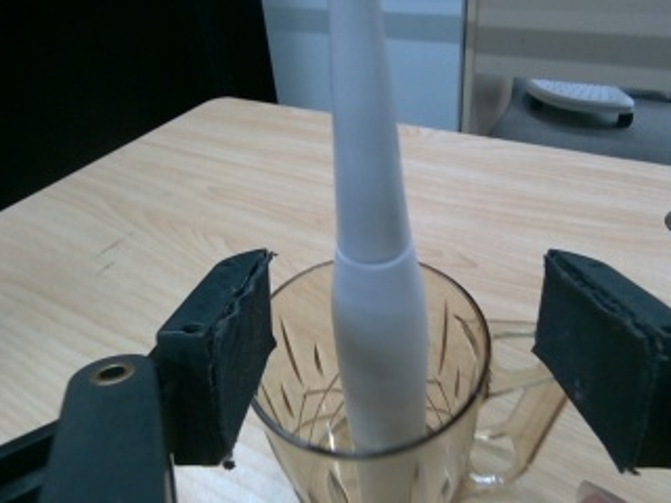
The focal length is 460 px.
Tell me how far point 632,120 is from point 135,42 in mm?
1624

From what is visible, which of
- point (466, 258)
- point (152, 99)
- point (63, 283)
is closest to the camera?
point (466, 258)

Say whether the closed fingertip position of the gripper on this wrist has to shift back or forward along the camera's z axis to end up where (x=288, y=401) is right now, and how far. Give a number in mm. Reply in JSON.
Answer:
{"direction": "forward", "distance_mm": 69}

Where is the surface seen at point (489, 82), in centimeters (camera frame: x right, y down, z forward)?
(51.4, -56.2, 148.0)

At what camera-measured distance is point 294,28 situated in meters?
1.469

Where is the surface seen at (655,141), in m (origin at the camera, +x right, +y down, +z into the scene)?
(1.070, -0.369, 1.446)

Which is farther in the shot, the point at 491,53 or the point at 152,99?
the point at 152,99

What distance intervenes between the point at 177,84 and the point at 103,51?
0.246 meters

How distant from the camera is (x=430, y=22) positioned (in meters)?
1.245

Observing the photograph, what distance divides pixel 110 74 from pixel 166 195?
3.358ft

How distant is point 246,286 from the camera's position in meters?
0.088

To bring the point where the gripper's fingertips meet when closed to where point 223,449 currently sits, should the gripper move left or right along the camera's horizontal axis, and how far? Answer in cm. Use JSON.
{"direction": "left", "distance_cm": 3.5}

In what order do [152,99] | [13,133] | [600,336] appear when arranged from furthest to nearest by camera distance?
[152,99]
[13,133]
[600,336]

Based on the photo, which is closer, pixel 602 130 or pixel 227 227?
pixel 227 227

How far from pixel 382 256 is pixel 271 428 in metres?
0.060

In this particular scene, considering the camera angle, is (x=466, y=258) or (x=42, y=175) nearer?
(x=466, y=258)

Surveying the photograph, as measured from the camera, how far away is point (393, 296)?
106mm

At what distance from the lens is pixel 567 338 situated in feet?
0.293

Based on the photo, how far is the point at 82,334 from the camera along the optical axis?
303 mm

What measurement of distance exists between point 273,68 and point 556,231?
4.785ft

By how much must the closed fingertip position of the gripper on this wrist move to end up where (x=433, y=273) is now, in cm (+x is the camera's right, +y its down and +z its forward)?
(1.8, 0.1, 5.0)

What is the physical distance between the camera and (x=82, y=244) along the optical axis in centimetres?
38.3

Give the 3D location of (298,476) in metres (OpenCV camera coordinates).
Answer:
(-0.011, 0.069, 0.140)

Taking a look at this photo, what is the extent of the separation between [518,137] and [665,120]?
0.533 m

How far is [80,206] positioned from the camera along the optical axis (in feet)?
1.418

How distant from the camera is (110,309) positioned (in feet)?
1.044

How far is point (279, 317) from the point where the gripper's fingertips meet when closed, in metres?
0.067
